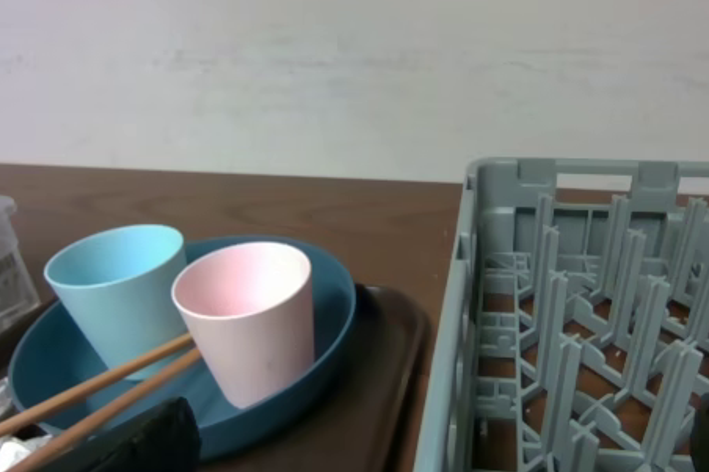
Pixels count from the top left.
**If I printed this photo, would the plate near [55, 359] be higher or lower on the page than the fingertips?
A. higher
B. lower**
A

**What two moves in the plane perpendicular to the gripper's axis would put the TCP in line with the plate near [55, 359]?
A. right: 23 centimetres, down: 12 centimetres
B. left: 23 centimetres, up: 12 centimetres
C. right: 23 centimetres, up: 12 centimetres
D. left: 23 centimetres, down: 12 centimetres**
D

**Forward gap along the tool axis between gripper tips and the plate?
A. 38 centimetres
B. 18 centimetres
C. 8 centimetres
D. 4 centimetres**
B

